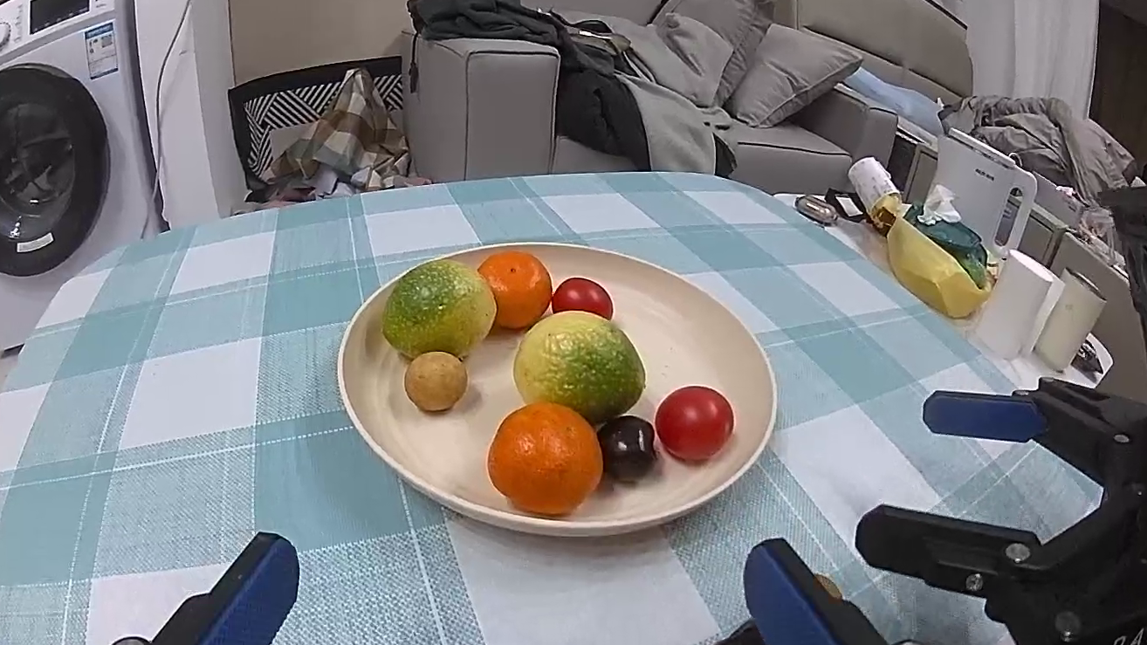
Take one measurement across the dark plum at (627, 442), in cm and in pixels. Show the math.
Physical size ≈ 2.6 cm
Edges: (623, 416), (634, 483)
Size in the image = √((634 - 623)² + (483 - 416)²) = 68 px
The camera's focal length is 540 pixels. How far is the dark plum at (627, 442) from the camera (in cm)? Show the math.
Depth = focal length × physical size / size in the image = 540 × 2.6 / 68 = 20.6 cm
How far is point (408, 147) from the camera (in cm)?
141.6
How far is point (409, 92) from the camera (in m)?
1.273
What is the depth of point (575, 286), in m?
0.272
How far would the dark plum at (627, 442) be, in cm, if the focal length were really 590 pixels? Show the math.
Depth = focal length × physical size / size in the image = 590 × 2.6 / 68 = 22.6 cm
